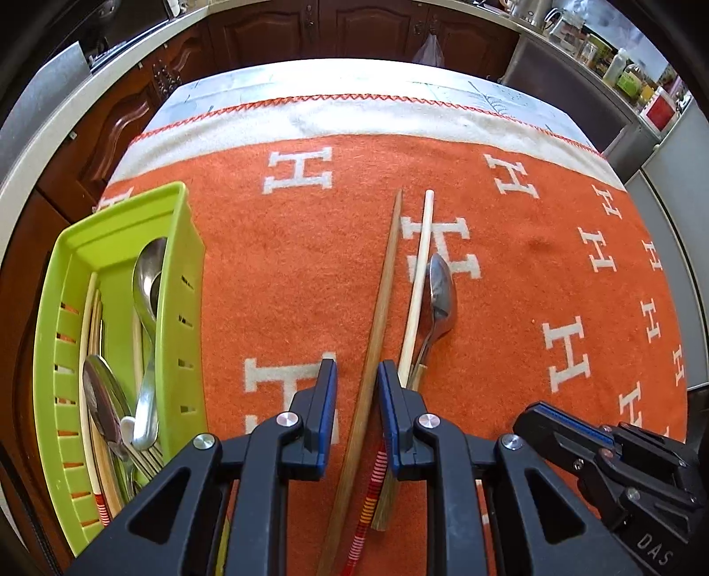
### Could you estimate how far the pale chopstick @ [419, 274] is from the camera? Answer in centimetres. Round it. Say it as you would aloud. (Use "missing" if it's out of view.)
Fourteen centimetres

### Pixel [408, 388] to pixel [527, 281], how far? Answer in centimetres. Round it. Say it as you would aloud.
Eleven centimetres

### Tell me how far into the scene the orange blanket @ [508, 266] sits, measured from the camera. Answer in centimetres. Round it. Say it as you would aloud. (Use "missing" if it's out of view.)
Fifteen centimetres

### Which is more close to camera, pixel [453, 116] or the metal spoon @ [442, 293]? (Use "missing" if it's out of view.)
The metal spoon @ [442, 293]

